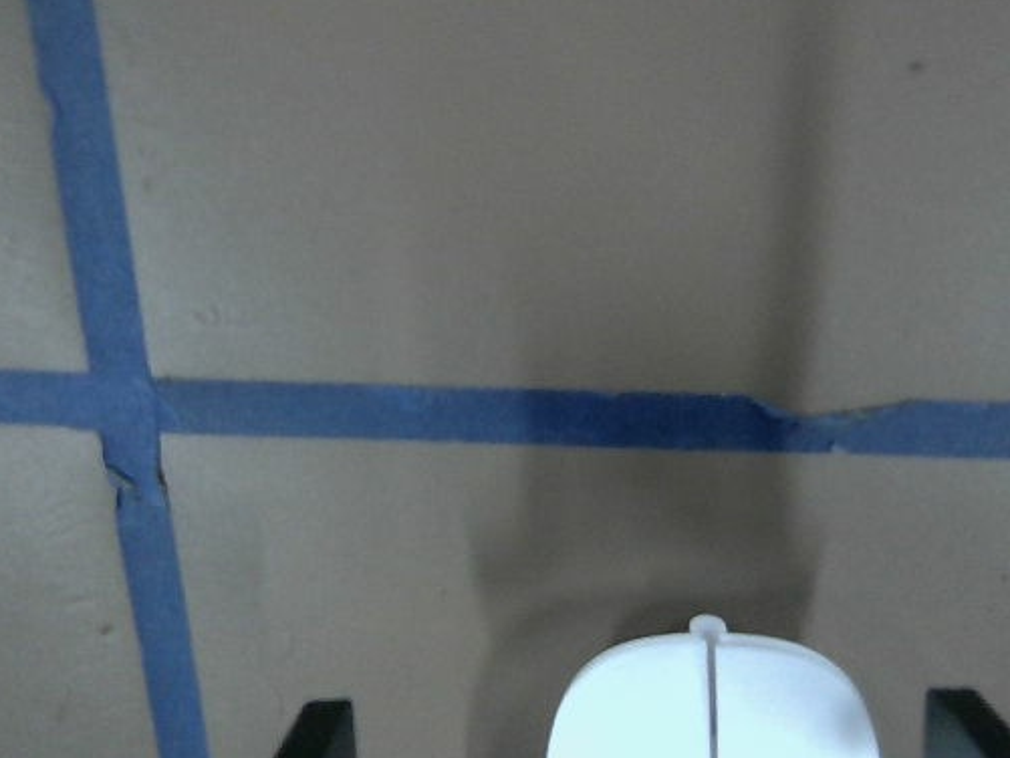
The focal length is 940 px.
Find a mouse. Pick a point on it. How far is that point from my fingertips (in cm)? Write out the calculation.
Where the fingertips would meet: pixel (633, 714), depth ≈ 16.0 cm
Mouse: pixel (706, 740), depth ≈ 15.1 cm
Ahead = object depth - fingertip depth = 15.1 - 16.0 = -0.9 cm
Right of the fingertips ≈ 1.1 cm
Down from the fingertips ≈ 0.1 cm
Distance = √(ahead² + right² + down²) = √((-0.9)² + 1.1² + 0.1²) = 1.4 cm
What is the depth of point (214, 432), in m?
0.16
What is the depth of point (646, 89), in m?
0.13
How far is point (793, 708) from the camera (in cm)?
15.0
